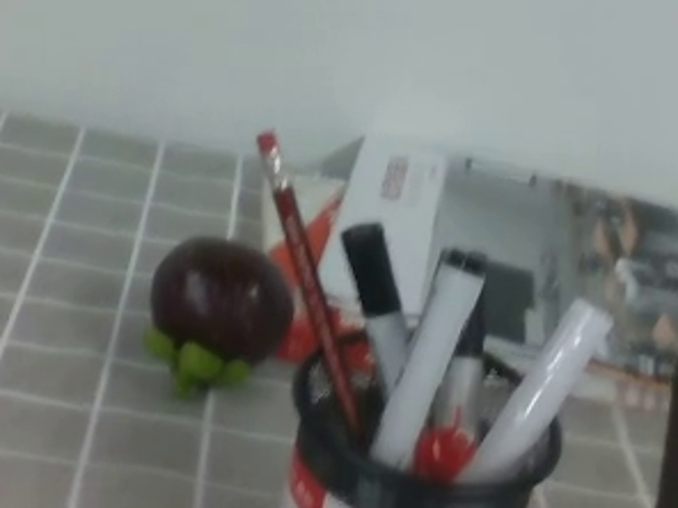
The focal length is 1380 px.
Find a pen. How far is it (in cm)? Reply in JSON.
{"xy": [365, 243], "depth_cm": 47.7}
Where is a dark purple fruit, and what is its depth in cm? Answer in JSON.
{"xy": [223, 298], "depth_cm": 60.5}
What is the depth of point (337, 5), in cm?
80.2
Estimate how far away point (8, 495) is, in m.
0.543
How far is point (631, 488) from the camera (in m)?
0.611
